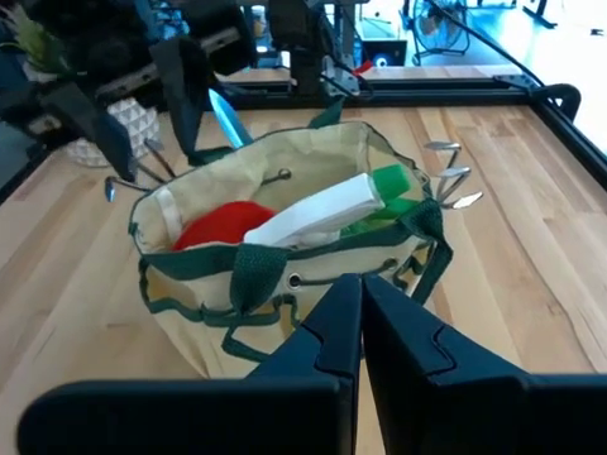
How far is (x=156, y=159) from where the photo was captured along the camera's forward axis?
0.561 meters

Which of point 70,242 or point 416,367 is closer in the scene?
point 416,367

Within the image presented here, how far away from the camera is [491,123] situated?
0.604 metres

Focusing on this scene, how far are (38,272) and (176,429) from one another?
450 millimetres

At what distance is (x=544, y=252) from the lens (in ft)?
1.292

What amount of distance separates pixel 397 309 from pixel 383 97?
0.626m

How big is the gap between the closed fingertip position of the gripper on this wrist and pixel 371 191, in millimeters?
81

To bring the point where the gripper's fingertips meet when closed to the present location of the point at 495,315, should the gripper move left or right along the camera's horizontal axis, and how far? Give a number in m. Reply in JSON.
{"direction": "right", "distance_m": 0.147}

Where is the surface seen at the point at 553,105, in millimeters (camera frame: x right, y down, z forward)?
(386, -189, 606)

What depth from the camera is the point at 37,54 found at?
0.488 meters

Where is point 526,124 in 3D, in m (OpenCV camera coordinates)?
(0.337, -0.156, 0.595)

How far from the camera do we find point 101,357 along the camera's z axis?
336 mm

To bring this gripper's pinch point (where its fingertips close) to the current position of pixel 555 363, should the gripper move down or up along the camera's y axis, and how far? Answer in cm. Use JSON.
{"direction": "down", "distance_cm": 8.7}

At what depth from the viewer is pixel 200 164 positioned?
10.57 inches

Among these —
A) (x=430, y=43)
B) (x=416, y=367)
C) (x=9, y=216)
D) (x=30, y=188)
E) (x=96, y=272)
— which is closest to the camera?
(x=416, y=367)

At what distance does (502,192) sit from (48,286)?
1.607 feet

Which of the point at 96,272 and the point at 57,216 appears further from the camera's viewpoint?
the point at 57,216

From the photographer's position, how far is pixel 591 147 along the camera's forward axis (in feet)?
1.683

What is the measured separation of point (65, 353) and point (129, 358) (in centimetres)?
5.4

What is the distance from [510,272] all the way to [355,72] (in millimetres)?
441

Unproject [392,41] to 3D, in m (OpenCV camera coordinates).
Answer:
(0.473, -0.983, 2.124)

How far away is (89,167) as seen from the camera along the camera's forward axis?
1.844ft

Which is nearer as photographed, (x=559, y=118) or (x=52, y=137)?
(x=52, y=137)

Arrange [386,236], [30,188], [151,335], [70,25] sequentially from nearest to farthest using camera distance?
[386,236] → [70,25] → [151,335] → [30,188]

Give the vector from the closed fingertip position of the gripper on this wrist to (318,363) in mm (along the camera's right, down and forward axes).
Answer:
(-15, 3, -47)

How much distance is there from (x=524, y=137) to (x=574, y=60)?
3.307 m

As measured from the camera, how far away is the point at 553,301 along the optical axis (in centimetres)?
34.8
